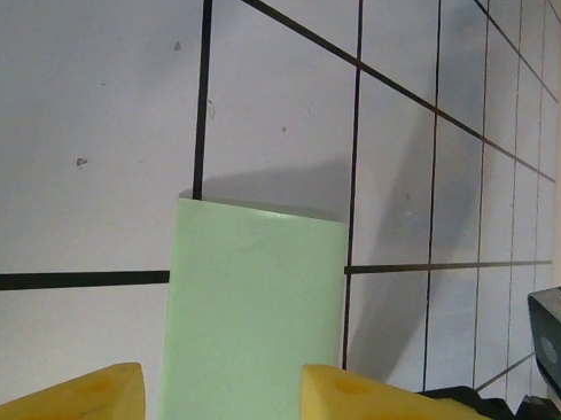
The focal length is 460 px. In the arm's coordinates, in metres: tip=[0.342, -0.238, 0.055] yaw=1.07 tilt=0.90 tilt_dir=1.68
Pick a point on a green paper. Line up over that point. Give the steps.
Green paper: at (255, 309)
Going straight down, the gripper lands at: (101, 344)
Offset right in the picture ~ 0.064 m
Offset up in the picture ~ 0.001 m
Picture right, in the arm's axes = (cos(yaw), sin(yaw)) = (cos(1.07), sin(1.07)) = (0.480, 0.877)
Picture up, in the arm's axes = (-sin(yaw), cos(yaw)) = (-0.877, 0.480)
Move = offset right * picture right + offset up * picture up = 0.064 * (0.480, 0.877) + 0.001 * (-0.877, 0.480) = (0.030, 0.057) m
Goal = tip + move = (0.342, -0.238) + (0.030, 0.057) = (0.372, -0.181) m
Distance to move = sqrt(0.030**2 + 0.057**2) = 0.064 m
Lined up before the move (within 0.02 m)? 0.064 >= 0.02, so no
